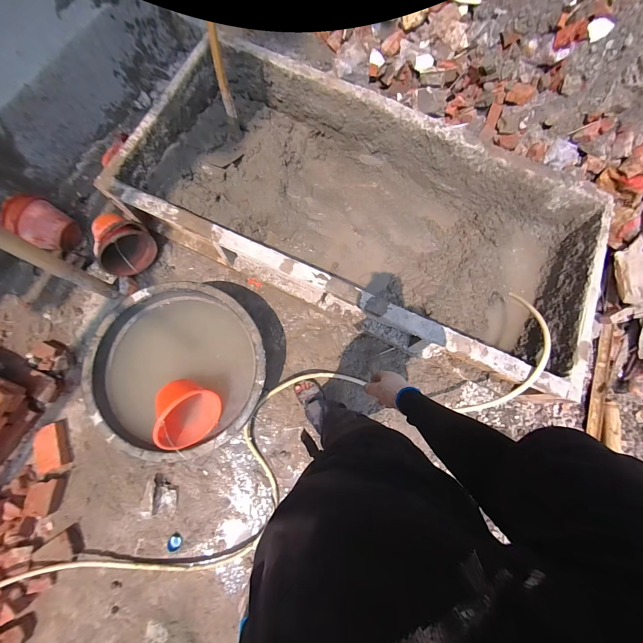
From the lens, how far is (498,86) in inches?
53.74

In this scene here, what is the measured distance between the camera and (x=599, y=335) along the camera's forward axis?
140.9 centimetres

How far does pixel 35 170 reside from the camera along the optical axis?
4.867 feet

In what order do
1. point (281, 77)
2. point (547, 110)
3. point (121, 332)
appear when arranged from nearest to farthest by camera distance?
point (121, 332), point (547, 110), point (281, 77)

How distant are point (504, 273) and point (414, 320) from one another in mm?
766

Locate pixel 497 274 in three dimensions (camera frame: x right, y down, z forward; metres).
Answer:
(0.910, -0.241, 1.485)

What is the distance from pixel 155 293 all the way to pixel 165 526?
1014 millimetres

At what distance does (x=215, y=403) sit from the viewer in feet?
3.67

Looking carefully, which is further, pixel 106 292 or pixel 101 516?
pixel 106 292

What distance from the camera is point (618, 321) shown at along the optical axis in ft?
4.51

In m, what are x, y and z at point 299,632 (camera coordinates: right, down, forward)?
(-0.027, 0.377, 0.348)

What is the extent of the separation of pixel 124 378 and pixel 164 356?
169mm

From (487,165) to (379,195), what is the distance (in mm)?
545

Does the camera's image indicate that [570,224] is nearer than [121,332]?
No

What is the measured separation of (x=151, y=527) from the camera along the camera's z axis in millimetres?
1241

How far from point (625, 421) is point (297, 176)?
2.07 metres

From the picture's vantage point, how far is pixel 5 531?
116.0 centimetres

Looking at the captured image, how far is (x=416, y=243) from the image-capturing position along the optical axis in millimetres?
1581

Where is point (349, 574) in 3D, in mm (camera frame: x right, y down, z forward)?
(37, 331, 377)

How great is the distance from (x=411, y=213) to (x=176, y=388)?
1.49 meters

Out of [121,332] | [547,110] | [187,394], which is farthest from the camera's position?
[547,110]

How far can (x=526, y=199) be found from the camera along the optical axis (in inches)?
56.70
